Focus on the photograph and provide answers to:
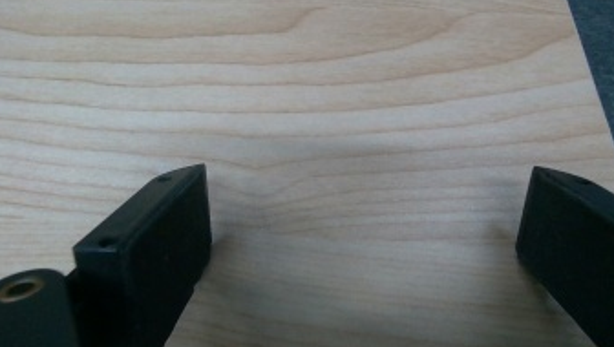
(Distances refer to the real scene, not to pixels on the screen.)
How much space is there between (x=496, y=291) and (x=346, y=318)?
3.8 cm

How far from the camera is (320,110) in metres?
0.124

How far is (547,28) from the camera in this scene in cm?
13.5

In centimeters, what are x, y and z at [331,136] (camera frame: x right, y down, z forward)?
(0.8, -1.1, 11.9)

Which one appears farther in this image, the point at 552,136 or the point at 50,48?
the point at 50,48

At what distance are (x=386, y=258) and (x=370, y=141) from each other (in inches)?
1.39

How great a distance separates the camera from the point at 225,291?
0.329 ft

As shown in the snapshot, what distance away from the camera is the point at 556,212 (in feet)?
0.252

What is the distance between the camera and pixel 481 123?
119mm

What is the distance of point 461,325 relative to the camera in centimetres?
9.4

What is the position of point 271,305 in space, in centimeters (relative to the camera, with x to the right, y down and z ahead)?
(-0.9, 3.2, 9.8)

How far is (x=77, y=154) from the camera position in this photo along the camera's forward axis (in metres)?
0.121

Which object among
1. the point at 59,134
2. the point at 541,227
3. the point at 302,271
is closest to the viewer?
the point at 541,227

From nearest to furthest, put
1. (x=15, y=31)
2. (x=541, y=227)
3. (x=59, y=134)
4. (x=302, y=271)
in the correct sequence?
(x=541, y=227) → (x=302, y=271) → (x=59, y=134) → (x=15, y=31)

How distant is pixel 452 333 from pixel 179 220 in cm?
6.8

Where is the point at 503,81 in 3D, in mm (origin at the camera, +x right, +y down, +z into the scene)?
(64, -30, 126)

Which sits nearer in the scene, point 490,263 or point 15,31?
point 490,263

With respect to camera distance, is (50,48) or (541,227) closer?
(541,227)

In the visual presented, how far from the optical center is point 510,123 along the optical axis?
0.119m

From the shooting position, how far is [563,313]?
94mm

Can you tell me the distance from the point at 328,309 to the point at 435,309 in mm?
26

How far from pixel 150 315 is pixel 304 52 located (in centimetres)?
9.7

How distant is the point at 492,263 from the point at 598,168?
45 millimetres
